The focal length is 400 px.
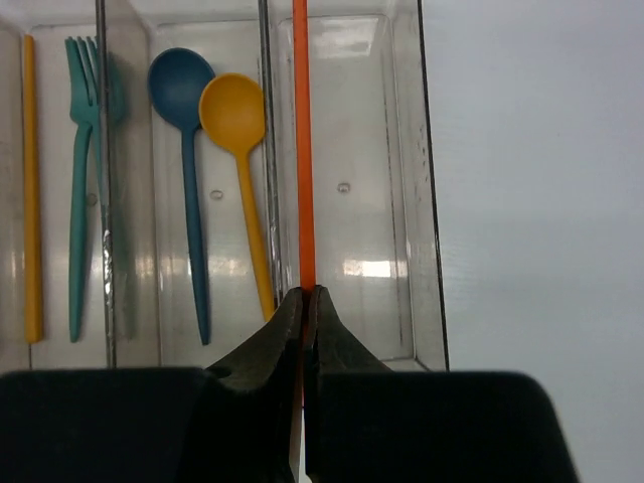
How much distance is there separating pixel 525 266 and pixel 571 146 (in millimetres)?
85

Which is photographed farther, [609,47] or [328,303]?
[609,47]

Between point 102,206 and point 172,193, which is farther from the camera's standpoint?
point 172,193

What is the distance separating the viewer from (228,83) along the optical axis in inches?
9.26

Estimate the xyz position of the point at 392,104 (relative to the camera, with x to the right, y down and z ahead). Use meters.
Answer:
(0.044, -0.090, 0.256)

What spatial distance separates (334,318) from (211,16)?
9.09 inches

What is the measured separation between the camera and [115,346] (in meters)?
0.192

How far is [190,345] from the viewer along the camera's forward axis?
244mm

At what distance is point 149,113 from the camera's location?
0.249m

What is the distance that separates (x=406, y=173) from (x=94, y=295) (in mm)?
209

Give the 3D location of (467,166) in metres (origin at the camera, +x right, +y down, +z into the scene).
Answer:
(0.093, -0.050, 0.256)

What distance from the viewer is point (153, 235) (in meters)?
0.246

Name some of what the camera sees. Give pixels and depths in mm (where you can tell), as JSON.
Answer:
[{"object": "teal fork", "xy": [78, 181], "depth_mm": 239}, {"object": "yellow spoon", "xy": [236, 151], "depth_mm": 243}, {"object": "thin red-orange utensil", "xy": [301, 151]}, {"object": "blue spoon", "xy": [186, 151], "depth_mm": 240}]

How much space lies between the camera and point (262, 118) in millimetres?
240

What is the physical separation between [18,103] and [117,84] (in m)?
0.085

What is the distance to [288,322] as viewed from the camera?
0.345 ft

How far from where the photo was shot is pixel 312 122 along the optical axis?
0.255 metres

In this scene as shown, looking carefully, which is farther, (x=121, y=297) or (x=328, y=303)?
(x=121, y=297)
